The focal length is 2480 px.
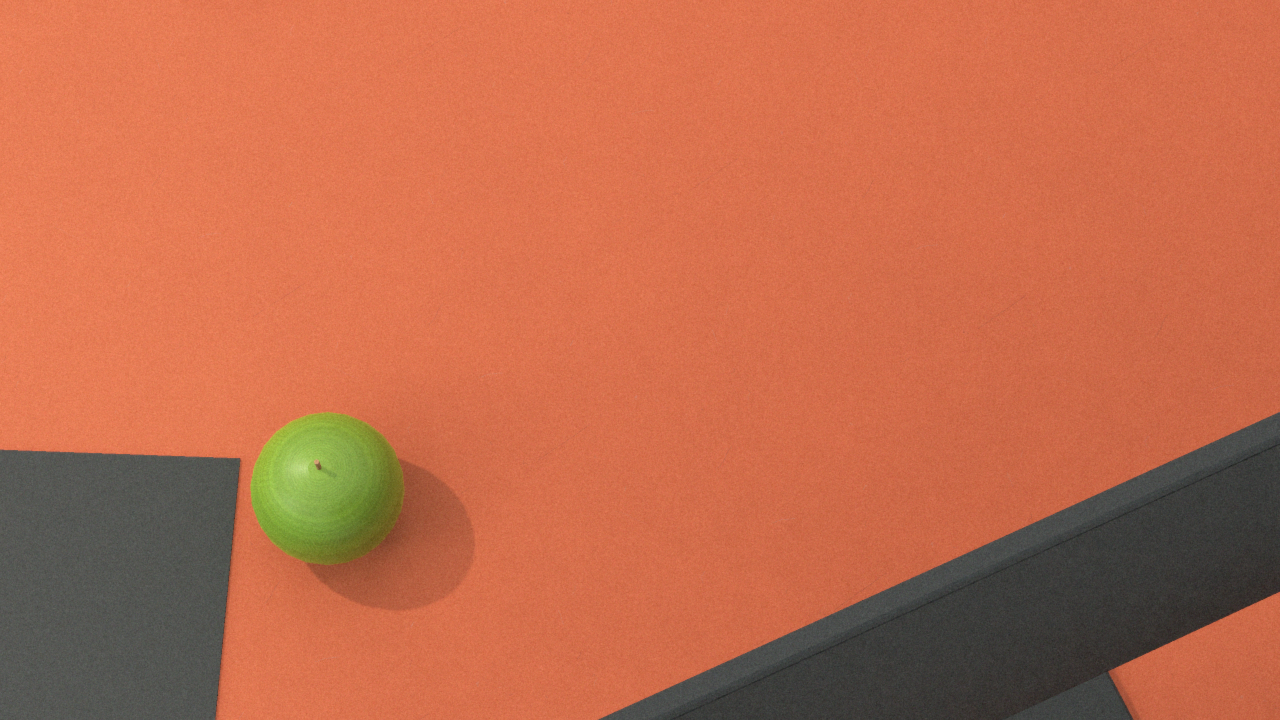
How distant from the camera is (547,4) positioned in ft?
4.584

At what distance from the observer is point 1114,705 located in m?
1.252

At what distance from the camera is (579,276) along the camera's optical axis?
1.342 metres

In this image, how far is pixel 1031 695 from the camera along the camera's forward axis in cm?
111.3

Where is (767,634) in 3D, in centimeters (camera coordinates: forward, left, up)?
(127.5, -6.6, -14.1)

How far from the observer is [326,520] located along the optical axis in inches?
48.39

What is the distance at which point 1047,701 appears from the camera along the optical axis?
4.111 ft

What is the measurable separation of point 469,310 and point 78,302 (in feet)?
0.692

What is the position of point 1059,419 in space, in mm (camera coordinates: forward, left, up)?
(1314, -222, -32)

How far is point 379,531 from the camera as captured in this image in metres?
1.248

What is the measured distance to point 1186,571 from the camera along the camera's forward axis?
981 millimetres

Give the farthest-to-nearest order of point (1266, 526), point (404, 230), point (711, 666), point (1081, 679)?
point (404, 230), point (711, 666), point (1081, 679), point (1266, 526)

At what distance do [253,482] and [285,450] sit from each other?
27 millimetres

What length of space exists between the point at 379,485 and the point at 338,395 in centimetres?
9.6

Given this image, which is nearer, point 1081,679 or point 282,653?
point 1081,679

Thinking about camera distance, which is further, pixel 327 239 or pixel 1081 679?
pixel 327 239

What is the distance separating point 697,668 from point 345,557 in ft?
0.617

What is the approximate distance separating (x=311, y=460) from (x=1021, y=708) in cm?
36.8

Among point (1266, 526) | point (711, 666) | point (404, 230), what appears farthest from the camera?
point (404, 230)

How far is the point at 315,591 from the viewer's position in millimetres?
1283

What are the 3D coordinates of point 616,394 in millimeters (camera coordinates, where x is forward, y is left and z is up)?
(1319, 13, -18)

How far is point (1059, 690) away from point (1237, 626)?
178 millimetres
